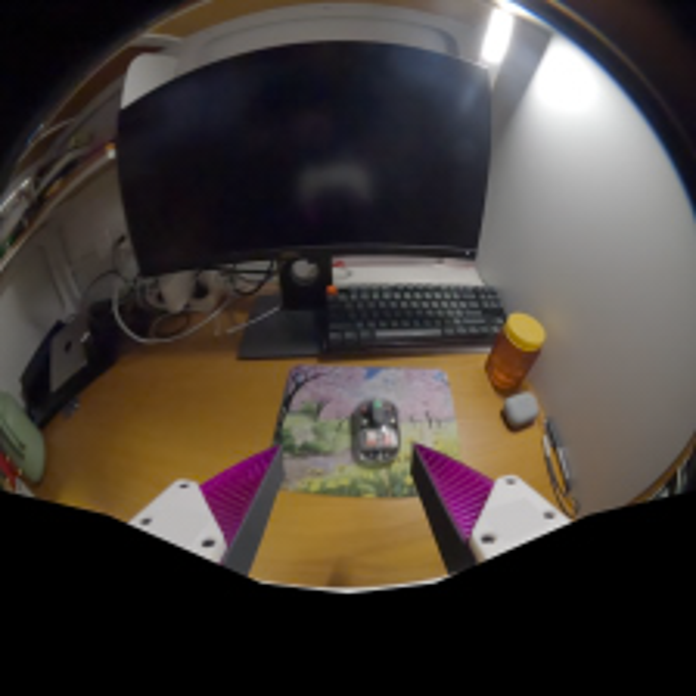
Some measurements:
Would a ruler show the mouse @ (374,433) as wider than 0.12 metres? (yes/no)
no
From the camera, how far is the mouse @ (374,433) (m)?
The estimated depth of the mouse @ (374,433) from the camera is 0.339 metres.
